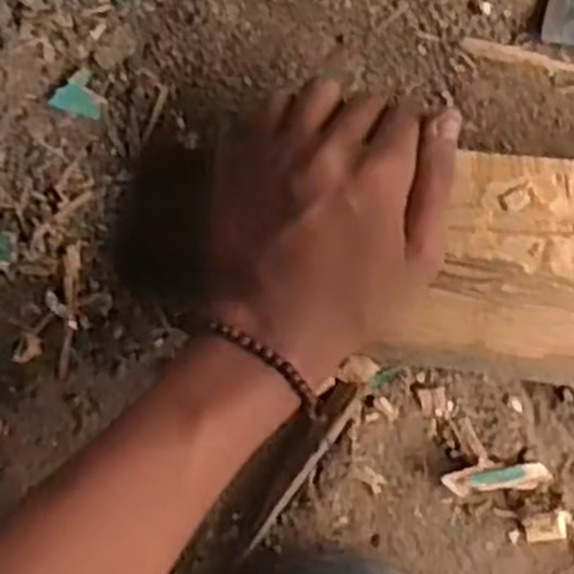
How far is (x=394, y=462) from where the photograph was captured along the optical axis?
0.443 m

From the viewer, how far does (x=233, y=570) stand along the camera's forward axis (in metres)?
0.446

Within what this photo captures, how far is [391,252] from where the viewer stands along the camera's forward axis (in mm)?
358

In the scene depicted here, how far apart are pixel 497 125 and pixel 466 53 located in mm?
37

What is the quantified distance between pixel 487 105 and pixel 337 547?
0.221 m

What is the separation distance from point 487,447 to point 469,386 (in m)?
0.029

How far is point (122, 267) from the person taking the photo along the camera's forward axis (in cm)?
44.7

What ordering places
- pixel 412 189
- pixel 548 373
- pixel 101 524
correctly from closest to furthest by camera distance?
1. pixel 101 524
2. pixel 412 189
3. pixel 548 373

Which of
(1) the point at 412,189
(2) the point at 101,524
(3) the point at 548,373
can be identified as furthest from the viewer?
(3) the point at 548,373

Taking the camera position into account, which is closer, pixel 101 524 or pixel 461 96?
pixel 101 524

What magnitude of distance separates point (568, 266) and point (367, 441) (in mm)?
127

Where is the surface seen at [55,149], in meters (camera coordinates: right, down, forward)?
(-0.111, -0.066, 0.437)

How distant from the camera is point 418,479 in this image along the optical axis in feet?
1.453

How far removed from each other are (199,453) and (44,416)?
15.4 centimetres

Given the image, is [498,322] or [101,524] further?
[498,322]

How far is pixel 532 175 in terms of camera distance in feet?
1.261

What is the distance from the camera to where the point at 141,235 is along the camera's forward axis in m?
0.449

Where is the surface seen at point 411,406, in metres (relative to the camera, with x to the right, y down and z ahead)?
(0.059, 0.056, 0.438)

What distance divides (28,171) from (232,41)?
0.117 metres

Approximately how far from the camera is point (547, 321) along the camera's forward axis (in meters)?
0.394

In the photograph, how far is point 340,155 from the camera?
0.354 m

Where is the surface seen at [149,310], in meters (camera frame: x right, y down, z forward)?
(-0.067, 0.011, 0.449)

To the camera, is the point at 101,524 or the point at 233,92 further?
the point at 233,92
